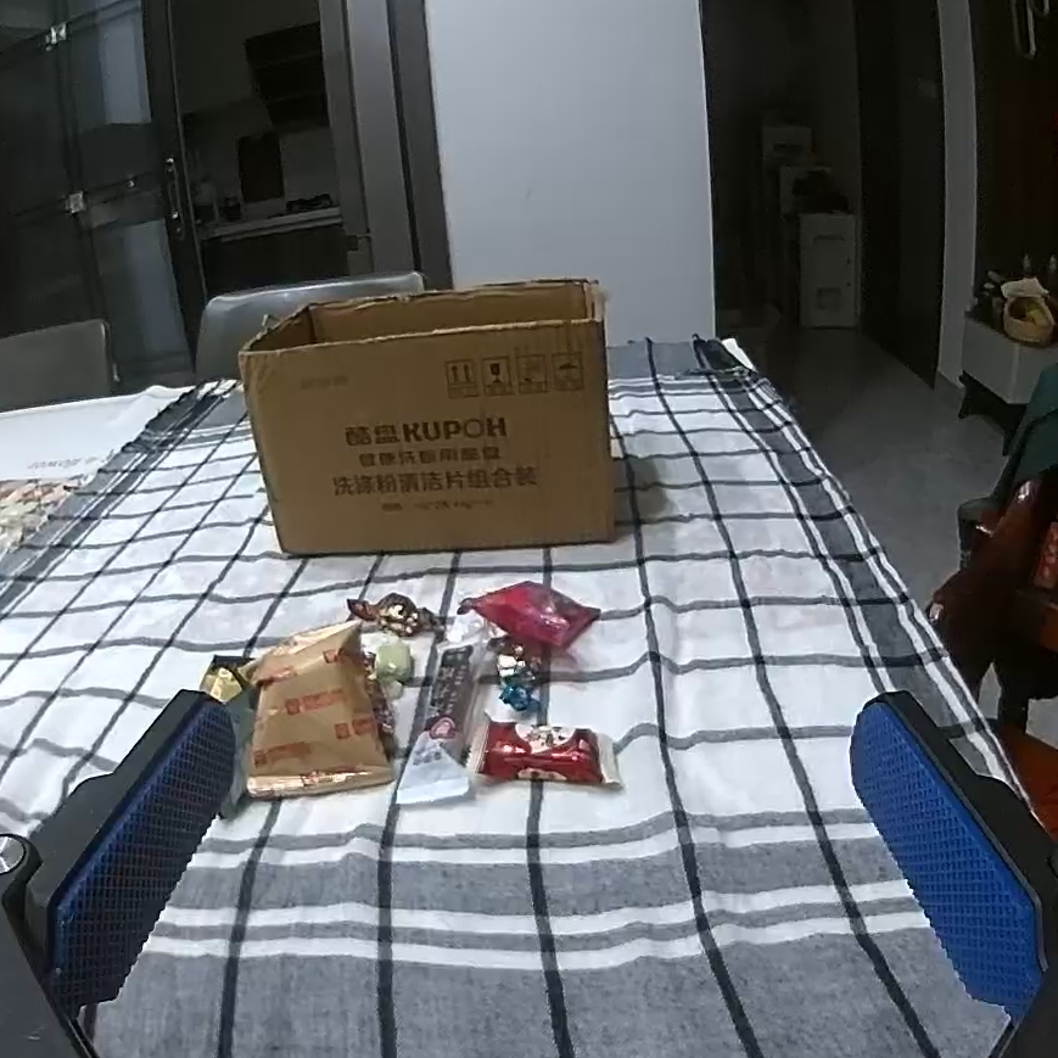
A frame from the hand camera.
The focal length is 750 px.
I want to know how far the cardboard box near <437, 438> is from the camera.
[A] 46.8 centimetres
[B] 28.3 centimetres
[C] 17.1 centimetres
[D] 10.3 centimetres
A
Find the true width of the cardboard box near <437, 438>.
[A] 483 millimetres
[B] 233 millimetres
B
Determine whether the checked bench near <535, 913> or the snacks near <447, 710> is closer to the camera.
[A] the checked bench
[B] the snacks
A
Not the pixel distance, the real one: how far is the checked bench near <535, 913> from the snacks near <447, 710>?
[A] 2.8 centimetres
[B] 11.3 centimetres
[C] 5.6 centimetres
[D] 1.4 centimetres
B
